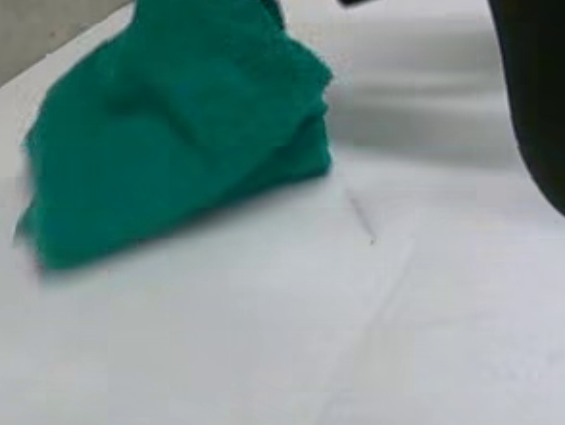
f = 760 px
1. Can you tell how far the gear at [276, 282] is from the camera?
I don't see any gear in this image.
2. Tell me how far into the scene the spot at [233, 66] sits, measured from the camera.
~44.3 centimeters.
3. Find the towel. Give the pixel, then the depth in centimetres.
[179, 118], 44.4 centimeters
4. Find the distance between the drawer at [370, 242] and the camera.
I don't see the drawer anywhere in the frame.
